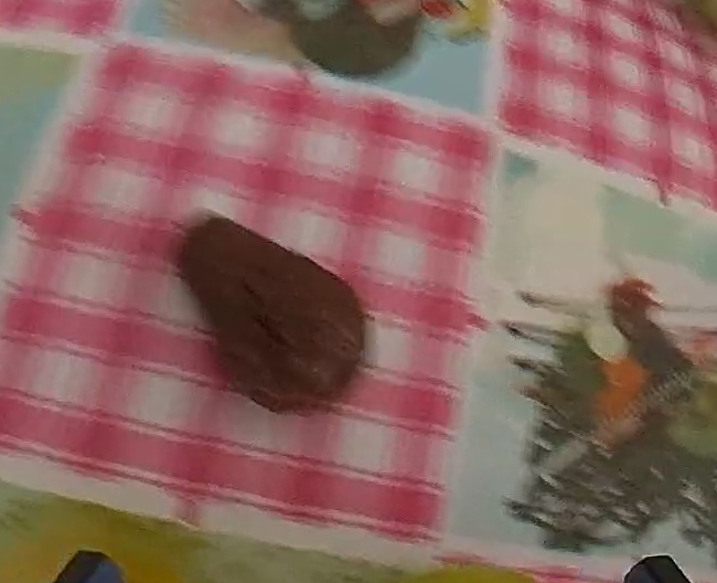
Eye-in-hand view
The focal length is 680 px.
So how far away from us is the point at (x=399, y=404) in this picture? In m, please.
Approximately 0.170 meters.
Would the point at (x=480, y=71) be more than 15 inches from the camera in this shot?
No
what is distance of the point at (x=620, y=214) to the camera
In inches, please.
Roughly 8.1 inches.
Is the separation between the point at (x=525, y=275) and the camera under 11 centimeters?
No
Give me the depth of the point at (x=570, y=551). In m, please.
0.165 meters, roughly.
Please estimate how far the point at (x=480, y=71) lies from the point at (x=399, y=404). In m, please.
About 0.113 meters apart.
